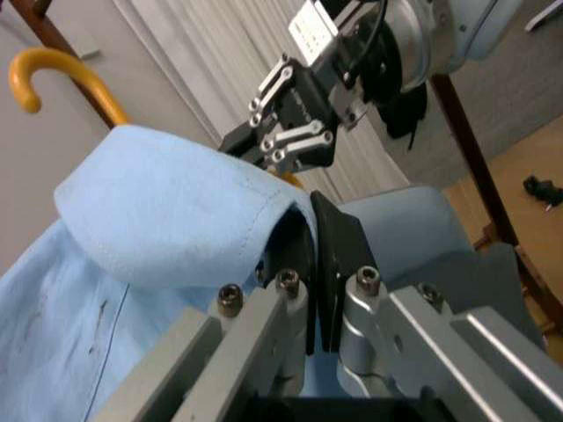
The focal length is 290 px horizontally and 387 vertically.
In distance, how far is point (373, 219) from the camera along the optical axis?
60.3cm

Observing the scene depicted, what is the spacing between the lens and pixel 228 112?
4.044 ft

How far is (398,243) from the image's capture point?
0.583 meters

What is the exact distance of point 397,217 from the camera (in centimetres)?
59.1

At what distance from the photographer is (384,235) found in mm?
590

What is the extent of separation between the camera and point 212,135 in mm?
1281

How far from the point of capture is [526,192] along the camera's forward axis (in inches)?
41.89

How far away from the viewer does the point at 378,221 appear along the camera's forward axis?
598 mm

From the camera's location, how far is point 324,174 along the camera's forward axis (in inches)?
49.64
